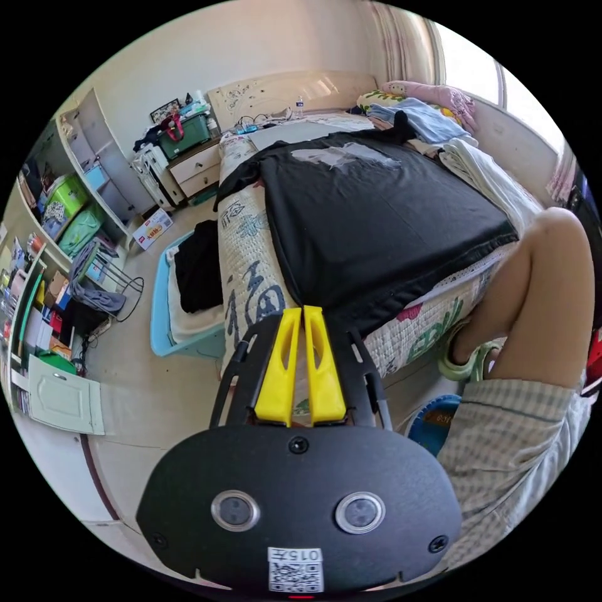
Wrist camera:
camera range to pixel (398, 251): 21 cm
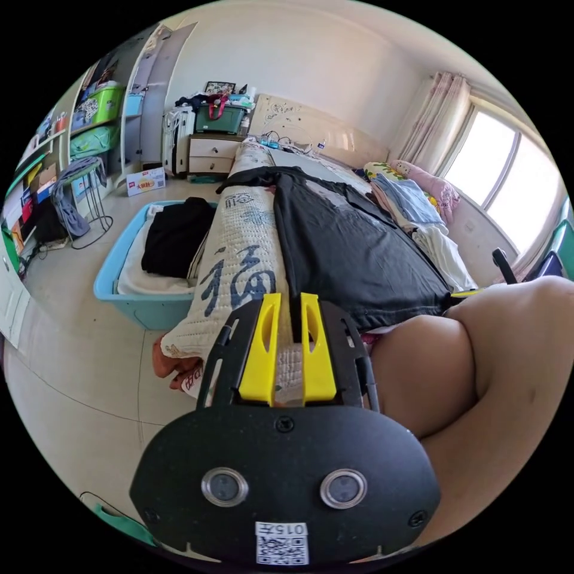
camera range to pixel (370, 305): 23 cm
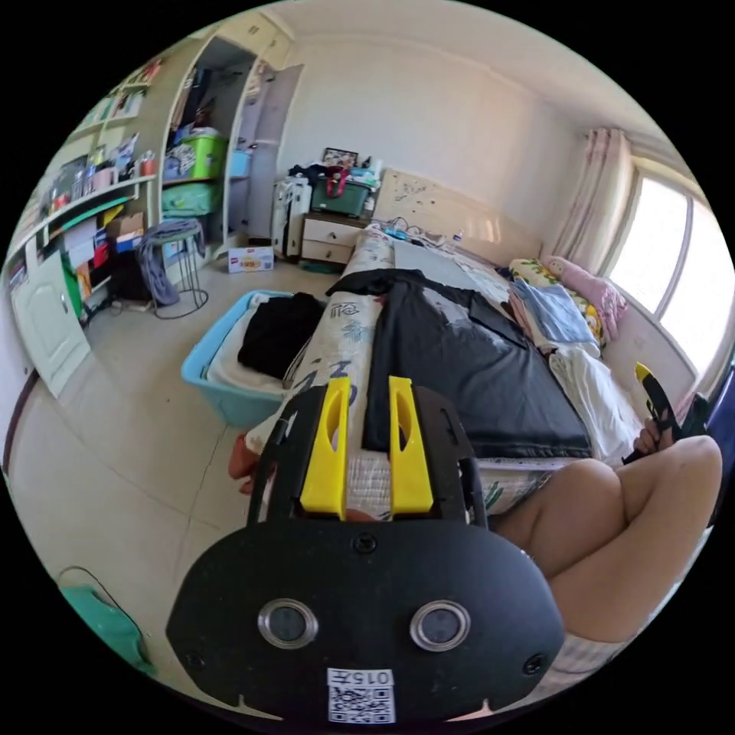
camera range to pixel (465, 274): 123 cm
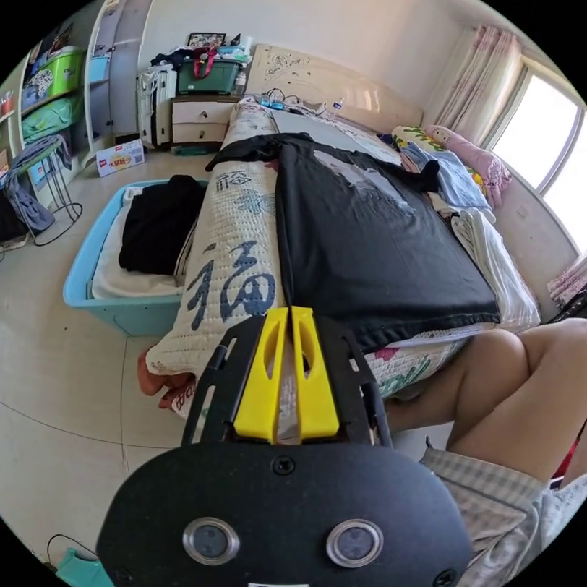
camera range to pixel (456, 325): 30 cm
